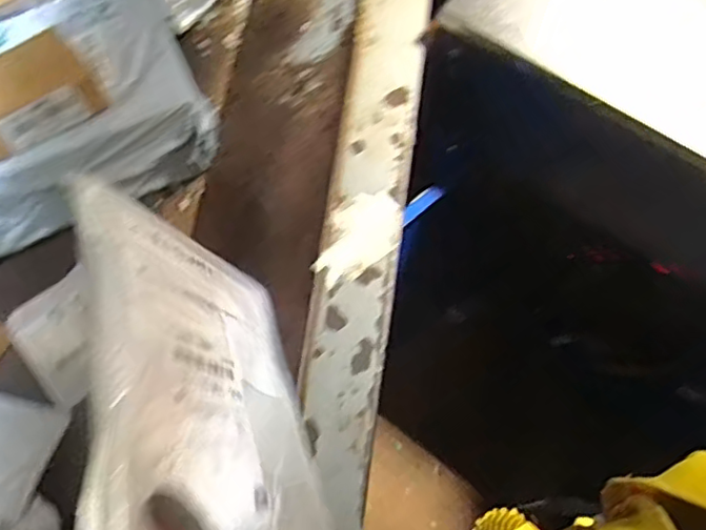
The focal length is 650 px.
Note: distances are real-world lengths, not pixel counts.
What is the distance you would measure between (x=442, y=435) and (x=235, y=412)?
3.156ft

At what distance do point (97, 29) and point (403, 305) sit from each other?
0.761 metres

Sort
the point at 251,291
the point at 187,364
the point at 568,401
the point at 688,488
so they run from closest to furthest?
the point at 688,488
the point at 187,364
the point at 251,291
the point at 568,401

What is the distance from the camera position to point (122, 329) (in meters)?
0.388

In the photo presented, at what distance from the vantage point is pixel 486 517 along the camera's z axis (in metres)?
0.583

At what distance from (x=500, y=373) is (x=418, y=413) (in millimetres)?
203

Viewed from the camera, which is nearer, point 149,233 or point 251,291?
point 149,233

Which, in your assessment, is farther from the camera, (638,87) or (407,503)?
(407,503)

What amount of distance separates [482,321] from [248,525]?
0.883m

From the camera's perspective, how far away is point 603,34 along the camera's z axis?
2.421 ft

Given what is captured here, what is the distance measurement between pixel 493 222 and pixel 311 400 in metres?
0.635

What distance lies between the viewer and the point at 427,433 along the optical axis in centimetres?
133.4

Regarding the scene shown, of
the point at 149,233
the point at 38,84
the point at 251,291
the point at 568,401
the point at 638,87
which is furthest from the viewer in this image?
the point at 568,401

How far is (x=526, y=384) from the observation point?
1214 millimetres

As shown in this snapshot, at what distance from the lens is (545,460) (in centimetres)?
122.8

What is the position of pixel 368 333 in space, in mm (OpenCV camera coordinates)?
(15, 61, 568)

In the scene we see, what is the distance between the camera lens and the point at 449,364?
1.284 metres

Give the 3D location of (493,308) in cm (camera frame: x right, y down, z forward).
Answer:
(26.2, 8.2, 118.9)

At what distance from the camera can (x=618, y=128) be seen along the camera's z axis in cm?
61.8

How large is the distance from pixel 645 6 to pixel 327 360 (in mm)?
502

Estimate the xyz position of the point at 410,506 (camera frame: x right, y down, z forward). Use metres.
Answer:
(0.117, 0.482, 1.276)

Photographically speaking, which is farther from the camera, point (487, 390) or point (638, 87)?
point (487, 390)

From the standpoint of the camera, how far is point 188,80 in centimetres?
68.0
